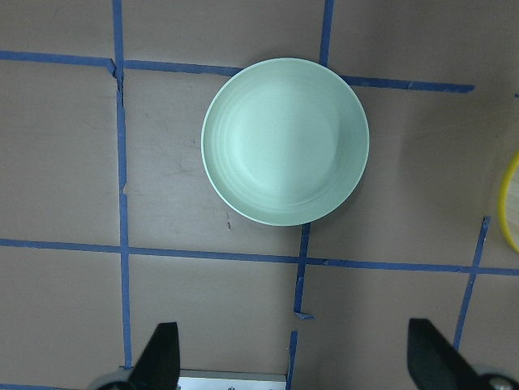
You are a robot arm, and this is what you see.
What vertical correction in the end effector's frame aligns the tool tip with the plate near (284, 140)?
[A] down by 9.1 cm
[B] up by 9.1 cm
[B] up by 9.1 cm
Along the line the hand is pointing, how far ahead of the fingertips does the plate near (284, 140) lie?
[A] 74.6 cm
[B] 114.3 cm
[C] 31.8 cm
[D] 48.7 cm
[C] 31.8 cm
